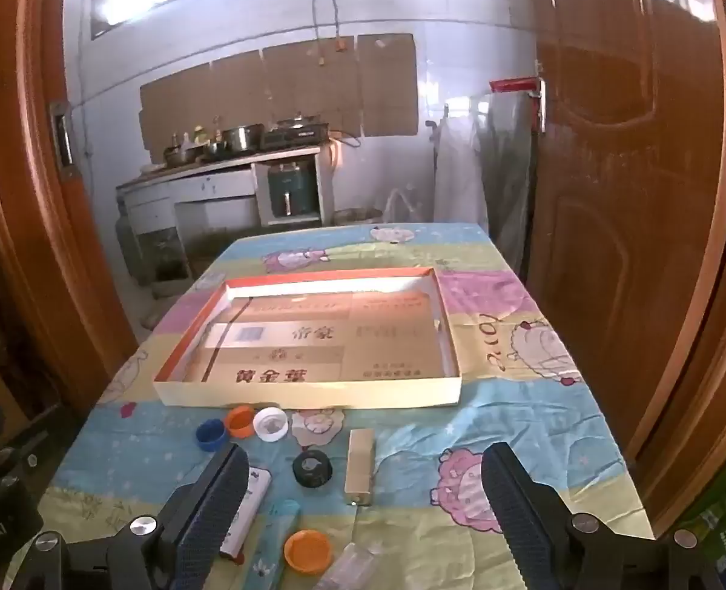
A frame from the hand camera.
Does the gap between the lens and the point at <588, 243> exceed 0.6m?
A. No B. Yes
B
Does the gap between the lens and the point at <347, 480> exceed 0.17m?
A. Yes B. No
A
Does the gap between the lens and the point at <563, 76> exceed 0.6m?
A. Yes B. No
A
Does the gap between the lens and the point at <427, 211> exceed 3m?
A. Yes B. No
B
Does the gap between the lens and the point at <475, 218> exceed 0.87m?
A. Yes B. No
A
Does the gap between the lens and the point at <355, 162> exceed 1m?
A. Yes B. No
A
